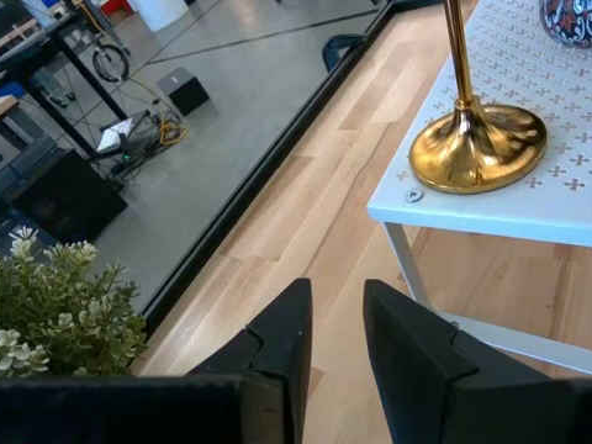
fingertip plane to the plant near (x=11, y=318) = 11.8 centimeters
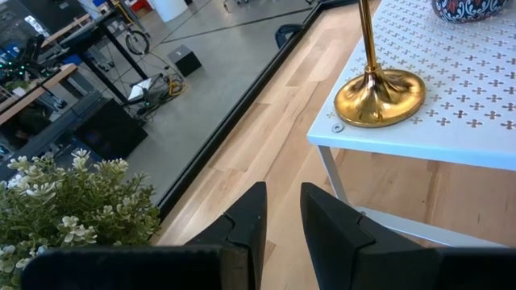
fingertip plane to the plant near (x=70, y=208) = 11.7 centimeters
